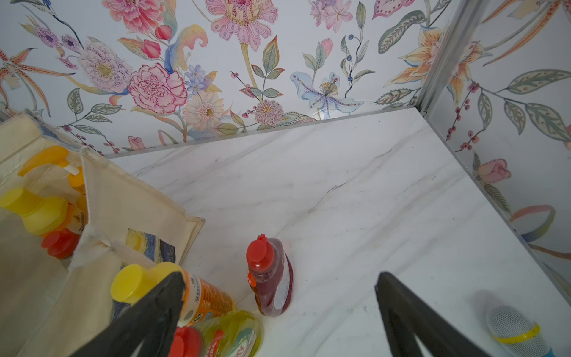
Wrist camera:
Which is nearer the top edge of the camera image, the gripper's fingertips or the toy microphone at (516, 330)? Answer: The gripper's fingertips are closer to the top edge than the toy microphone at (516, 330).
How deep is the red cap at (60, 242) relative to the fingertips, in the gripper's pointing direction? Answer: Approx. 4.9 in.
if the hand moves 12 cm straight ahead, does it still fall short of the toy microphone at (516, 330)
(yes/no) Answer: no
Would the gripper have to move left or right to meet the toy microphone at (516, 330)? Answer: Pretty sure it's right.
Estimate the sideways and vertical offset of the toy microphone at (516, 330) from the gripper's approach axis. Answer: The gripper should go 12.1 in to the right and 8.0 in down.
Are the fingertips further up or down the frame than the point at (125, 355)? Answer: In the frame, the fingertips appear further up.
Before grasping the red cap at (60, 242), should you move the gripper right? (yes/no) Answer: no
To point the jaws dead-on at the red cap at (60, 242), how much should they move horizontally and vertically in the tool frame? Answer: To center the red cap at (60, 242) on the tool axis, the gripper moves 11.0 in to the left and 4.0 in down.
